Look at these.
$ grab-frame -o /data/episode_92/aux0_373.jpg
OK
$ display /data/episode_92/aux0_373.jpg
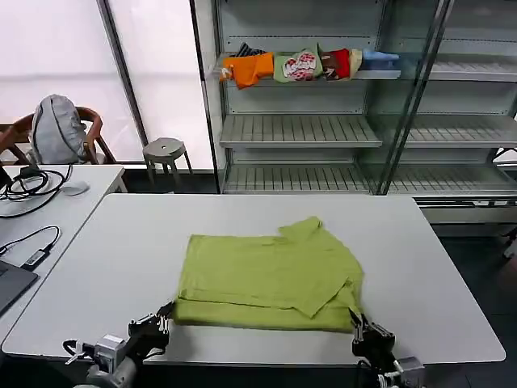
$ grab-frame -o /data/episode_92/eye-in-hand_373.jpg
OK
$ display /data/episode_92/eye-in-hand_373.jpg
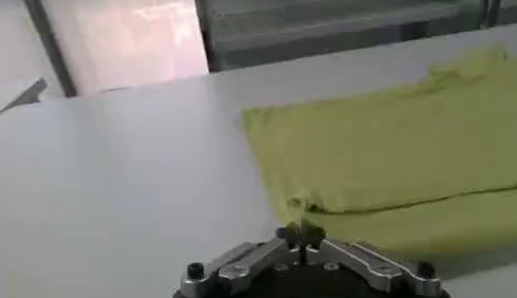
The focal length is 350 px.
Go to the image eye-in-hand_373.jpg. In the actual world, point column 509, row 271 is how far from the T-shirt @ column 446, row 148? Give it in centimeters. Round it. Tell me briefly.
Best guess: 15 centimeters.
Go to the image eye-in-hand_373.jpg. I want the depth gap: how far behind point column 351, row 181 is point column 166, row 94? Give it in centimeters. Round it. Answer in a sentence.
Point column 166, row 94 is farther by 27 centimeters.
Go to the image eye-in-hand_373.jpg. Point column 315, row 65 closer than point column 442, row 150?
Nope
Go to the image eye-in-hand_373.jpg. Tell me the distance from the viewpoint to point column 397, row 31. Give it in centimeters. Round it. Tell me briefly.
153 centimeters.
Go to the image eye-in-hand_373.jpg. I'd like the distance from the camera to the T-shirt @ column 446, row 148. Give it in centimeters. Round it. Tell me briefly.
Approximately 33 centimeters.
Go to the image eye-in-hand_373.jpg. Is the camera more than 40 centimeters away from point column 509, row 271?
Nope
